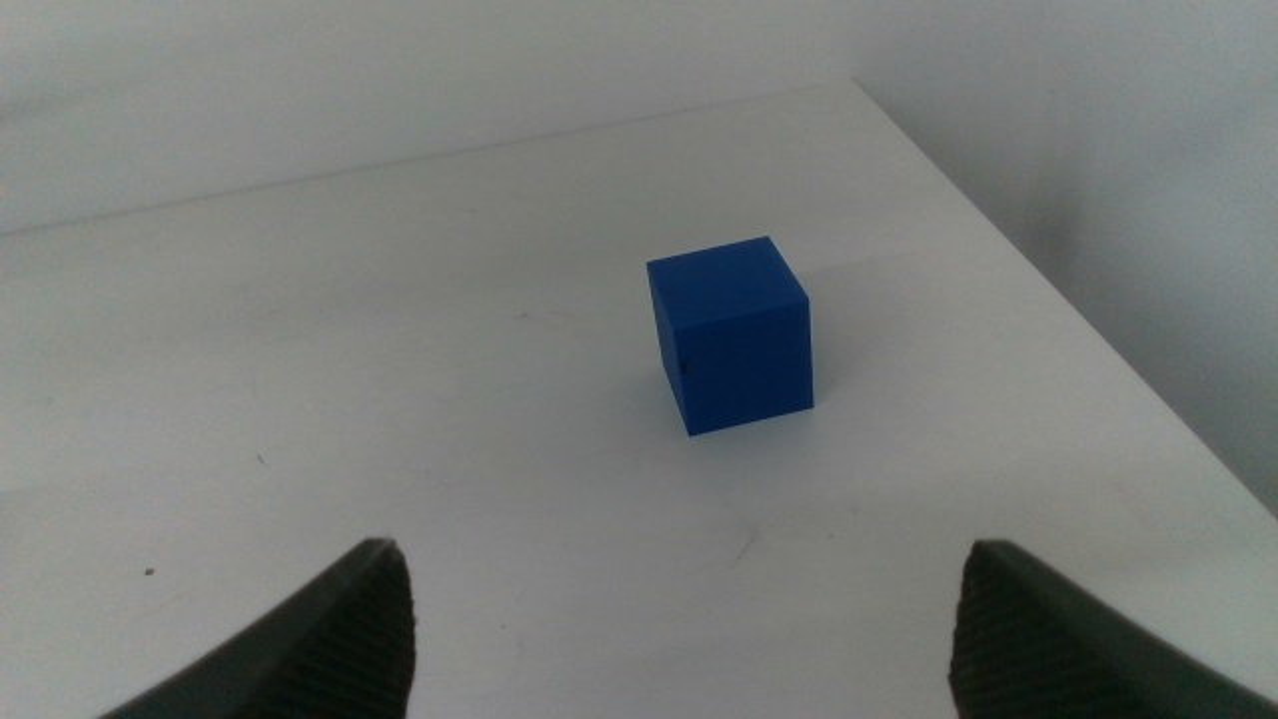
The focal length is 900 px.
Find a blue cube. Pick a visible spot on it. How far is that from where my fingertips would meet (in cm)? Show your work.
Where the fingertips would meet: pixel (681, 607), depth ≈ 11.9 cm
Blue cube: pixel (729, 298), depth ≈ 32.8 cm
Forward = object depth − fingertip depth = 32.8 − 11.9 = 20.9 cm
Right of the fingertips ≈ 3.1 cm
Down from the fingertips ≈ -5.6 cm
Total distance = √(forward² + right² + down²) = √(20.9² + 3.1² + (-5.6)²) = 21.9 cm
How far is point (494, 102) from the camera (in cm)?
60.8
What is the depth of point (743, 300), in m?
0.325
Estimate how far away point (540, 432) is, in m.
0.364
